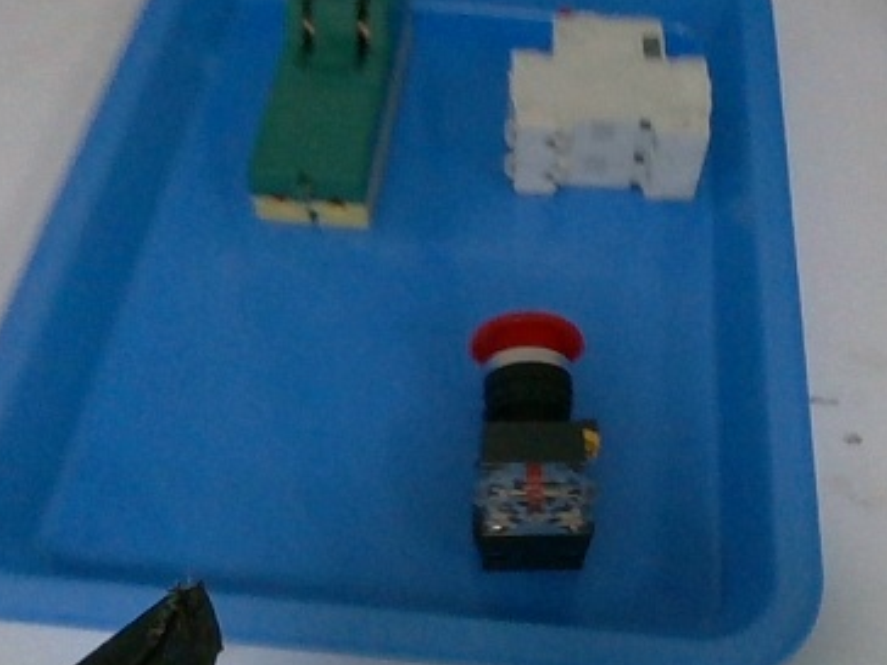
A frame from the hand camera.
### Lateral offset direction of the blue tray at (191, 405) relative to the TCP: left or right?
left

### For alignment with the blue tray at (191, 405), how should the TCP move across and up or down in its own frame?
left by 11.9 centimetres, then down by 10.5 centimetres

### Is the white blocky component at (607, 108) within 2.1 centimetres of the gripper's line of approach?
no

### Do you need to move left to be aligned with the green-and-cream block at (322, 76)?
yes

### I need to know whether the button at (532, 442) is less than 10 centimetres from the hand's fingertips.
no

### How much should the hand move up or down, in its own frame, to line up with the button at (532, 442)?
down by 9.2 centimetres

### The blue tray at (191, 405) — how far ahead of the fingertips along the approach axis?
21.7 centimetres

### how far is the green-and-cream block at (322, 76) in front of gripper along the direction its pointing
32.3 centimetres

